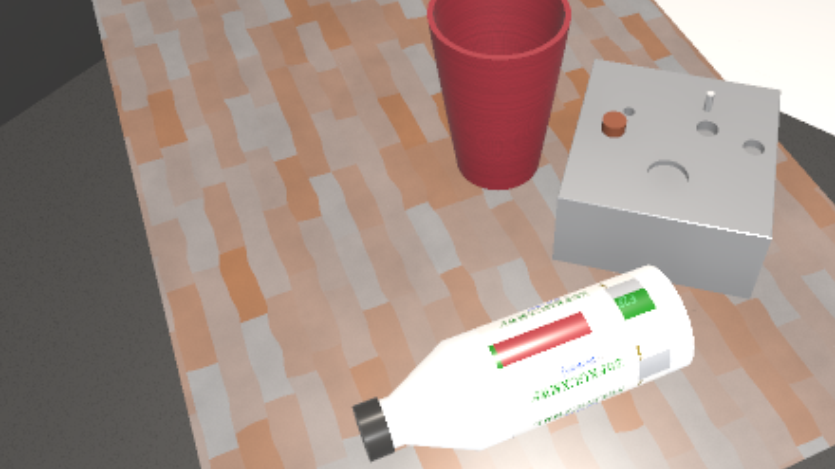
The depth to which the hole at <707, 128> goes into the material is 8 mm.
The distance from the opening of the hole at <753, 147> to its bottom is 6 mm.
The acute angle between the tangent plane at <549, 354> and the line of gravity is 69 deg.
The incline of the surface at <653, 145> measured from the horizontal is 0 deg.
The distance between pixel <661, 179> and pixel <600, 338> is 121 mm.
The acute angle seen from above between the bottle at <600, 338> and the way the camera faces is 74 deg.
